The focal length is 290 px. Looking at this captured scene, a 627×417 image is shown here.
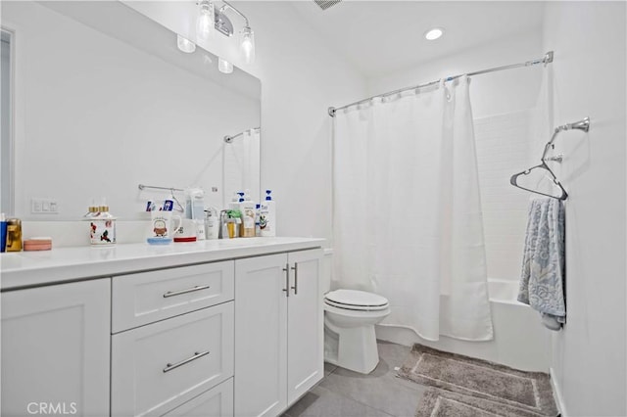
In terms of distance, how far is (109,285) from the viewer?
75cm

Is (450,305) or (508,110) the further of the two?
(508,110)

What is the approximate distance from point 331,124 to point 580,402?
2.26 metres

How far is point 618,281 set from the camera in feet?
2.42

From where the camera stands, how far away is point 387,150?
2348 mm

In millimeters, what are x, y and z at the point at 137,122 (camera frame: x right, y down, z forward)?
(-782, -381, 1302)

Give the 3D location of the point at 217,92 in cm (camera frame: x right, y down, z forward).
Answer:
(-54, -65, 164)

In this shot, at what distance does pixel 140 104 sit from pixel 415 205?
5.96ft

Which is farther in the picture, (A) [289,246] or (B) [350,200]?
(B) [350,200]

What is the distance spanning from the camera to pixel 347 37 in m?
2.43

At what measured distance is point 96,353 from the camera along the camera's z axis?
0.72m

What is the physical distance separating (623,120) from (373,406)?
1.55 meters

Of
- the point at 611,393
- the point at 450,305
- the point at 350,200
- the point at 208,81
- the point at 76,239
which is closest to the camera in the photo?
the point at 611,393

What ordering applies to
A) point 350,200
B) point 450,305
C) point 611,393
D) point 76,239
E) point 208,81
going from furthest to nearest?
point 350,200 → point 450,305 → point 208,81 → point 76,239 → point 611,393

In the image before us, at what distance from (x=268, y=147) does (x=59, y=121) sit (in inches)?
41.9

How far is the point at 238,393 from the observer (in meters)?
1.08

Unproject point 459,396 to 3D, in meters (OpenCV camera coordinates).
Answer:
(0.79, 1.02, 1.58)

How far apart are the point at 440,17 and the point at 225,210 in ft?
6.84

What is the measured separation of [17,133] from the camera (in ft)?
3.23

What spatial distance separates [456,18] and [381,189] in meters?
1.37

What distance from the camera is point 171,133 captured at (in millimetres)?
1431

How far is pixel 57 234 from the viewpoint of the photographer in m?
1.07

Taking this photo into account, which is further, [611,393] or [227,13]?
[227,13]
